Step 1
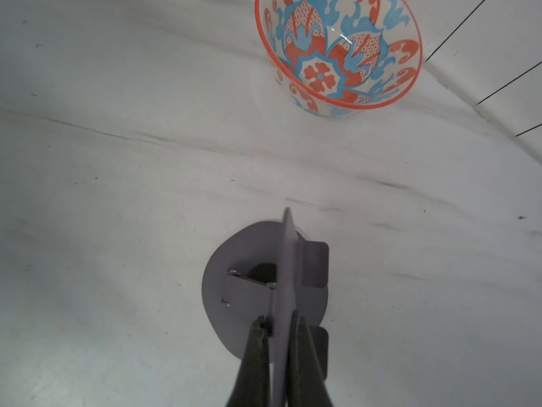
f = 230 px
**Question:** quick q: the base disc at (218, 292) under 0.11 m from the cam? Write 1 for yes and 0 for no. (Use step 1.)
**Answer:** 0

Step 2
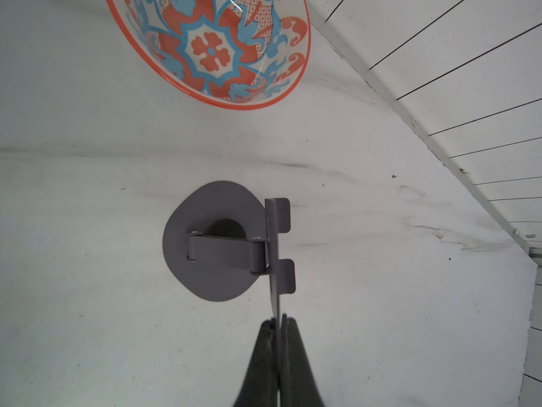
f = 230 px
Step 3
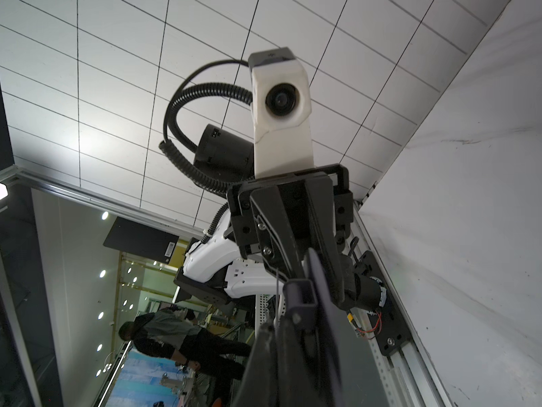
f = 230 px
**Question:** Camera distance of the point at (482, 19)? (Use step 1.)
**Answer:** 0.207 m, roughly.

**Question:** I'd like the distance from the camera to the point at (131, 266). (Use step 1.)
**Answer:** Approximately 0.149 m.

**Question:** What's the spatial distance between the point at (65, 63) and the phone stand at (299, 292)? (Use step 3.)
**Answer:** They're about 0.734 m apart.

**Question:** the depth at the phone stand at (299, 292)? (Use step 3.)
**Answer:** Roughly 0.094 m.

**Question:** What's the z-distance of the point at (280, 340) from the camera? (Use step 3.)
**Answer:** 0.079 m, roughly.

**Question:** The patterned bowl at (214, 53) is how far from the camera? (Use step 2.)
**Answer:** Estimated at 0.168 m.

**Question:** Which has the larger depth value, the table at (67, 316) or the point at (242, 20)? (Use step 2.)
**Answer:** Farther: the point at (242, 20)

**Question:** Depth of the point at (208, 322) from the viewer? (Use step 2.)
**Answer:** 0.166 m or so.

